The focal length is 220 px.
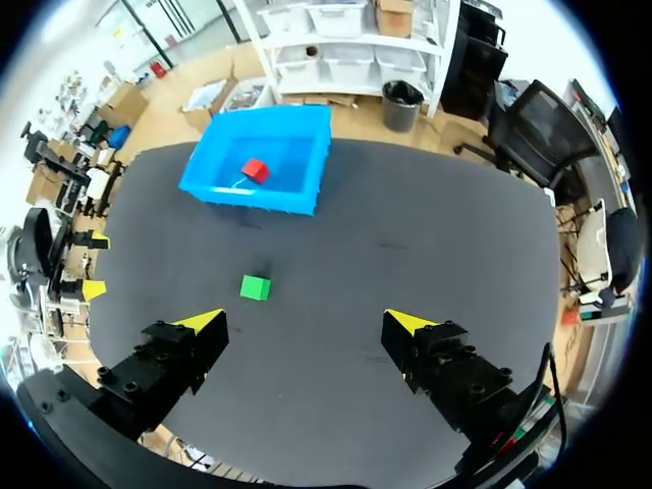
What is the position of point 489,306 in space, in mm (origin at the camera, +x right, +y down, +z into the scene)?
(263, 102, 231)

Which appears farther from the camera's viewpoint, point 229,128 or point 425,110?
point 425,110

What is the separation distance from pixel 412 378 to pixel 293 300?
0.23 meters

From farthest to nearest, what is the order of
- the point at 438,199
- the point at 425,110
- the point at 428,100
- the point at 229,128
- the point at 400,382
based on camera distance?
1. the point at 425,110
2. the point at 428,100
3. the point at 229,128
4. the point at 438,199
5. the point at 400,382

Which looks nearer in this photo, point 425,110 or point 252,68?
point 425,110

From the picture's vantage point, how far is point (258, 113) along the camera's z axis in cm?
32.0

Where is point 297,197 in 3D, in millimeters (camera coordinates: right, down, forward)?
(-19, -49, 253)

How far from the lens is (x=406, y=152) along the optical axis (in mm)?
321

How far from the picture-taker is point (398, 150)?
32.5 cm

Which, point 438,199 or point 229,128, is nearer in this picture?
point 438,199

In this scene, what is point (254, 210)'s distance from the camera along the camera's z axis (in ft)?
1.11

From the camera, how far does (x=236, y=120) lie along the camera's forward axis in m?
0.34

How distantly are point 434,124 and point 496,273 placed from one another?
131.0 cm

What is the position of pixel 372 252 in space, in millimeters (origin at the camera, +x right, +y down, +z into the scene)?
(80, 19, 289)

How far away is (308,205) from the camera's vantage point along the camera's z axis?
0.28 m

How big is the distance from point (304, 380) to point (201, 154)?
40.3 centimetres

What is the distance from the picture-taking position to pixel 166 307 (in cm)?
32.0

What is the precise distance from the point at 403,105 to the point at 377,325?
1.15m

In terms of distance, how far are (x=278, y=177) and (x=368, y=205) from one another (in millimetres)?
153

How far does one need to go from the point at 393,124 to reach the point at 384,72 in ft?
1.14

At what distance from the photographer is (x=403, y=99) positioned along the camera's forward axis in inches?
40.34

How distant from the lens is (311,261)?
0.30 m

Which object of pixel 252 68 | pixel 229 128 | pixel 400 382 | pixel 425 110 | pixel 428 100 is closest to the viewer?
pixel 400 382
